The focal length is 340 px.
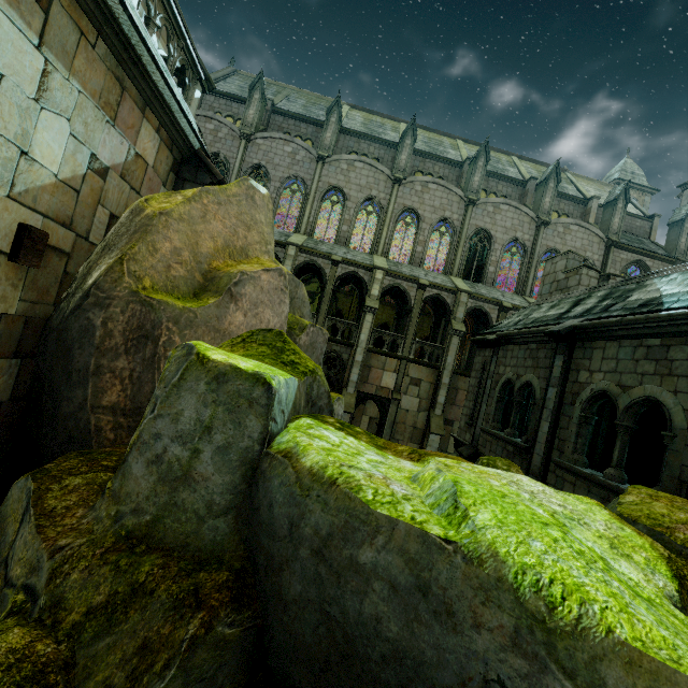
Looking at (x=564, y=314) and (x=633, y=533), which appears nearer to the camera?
(x=633, y=533)

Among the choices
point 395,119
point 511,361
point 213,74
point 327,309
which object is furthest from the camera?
point 395,119

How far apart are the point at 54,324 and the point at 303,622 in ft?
15.1

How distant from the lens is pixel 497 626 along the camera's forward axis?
45.0 inches

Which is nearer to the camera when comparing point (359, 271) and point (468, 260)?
point (359, 271)

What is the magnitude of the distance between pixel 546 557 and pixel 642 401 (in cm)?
756

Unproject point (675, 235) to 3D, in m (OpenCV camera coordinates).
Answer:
(27.39, -8.92, 28.41)

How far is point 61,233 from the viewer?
5066mm

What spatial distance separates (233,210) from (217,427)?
458 cm

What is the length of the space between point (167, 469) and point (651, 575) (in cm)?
275

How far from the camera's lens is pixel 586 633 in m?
1.05

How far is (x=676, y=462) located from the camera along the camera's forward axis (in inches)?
231

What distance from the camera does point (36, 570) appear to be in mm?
1878

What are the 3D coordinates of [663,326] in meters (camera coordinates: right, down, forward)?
(6.14, -0.34, 6.61)

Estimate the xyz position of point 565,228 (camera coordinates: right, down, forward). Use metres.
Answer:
(17.89, -9.31, 27.72)

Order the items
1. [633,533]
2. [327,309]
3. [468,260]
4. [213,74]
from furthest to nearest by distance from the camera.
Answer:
[468,260] > [213,74] > [327,309] > [633,533]

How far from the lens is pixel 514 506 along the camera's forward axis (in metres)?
1.62

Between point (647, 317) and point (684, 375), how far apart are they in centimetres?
129

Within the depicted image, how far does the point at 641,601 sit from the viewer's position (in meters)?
1.35

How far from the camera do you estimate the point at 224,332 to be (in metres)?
4.53

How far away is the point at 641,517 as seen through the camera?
3.80m

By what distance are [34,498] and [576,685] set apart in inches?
119
